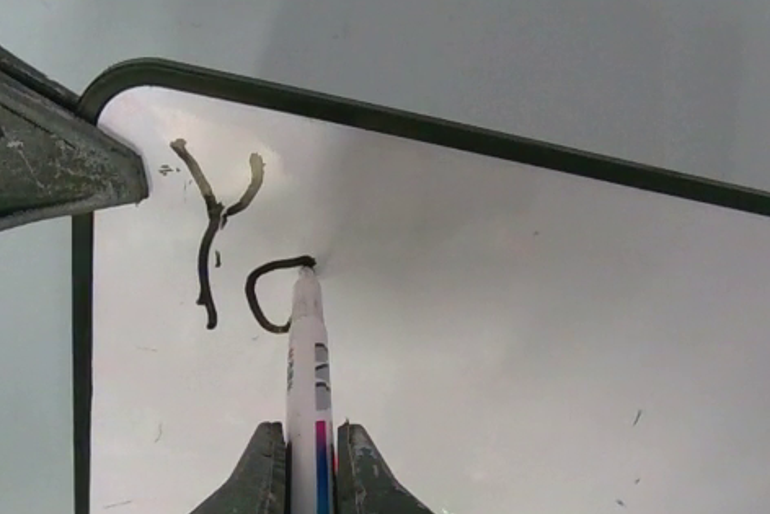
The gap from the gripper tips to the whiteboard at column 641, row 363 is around thirteen centimetres.
